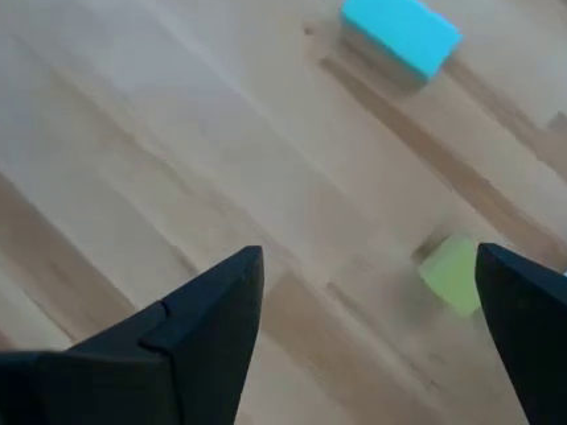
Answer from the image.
How should I move — left/right, up/down — so the gripper aims at the yellow-green cube at pixel (x=451, y=271) (cm)? No need to be exact. Positive means right and down.
[+5, +6]
Teleop check: in the wrist view, should I jog up or down to line up with the teal block at pixel (x=401, y=24), and how far (cm)? No need to be exact. Use signs: + is down.
-6
What depth does the camera see the yellow-green cube at pixel (x=451, y=271) at (cm)? No need to be exact.
21
Along the tool's pointing axis, how far past the tip is the teal block at pixel (x=401, y=24) (cm)? No need to be exact.
15
Lateral offset direction of the teal block at pixel (x=401, y=24) relative to the TCP: left or right?
right
